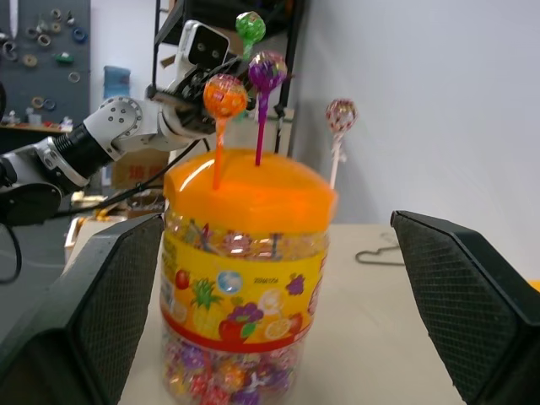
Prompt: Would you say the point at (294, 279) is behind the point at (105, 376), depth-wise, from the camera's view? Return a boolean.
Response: True

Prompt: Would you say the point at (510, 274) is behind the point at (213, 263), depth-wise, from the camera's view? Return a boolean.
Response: False

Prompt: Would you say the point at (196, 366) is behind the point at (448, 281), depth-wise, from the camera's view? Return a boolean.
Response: True

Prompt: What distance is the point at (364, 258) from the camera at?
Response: 69.1 cm.

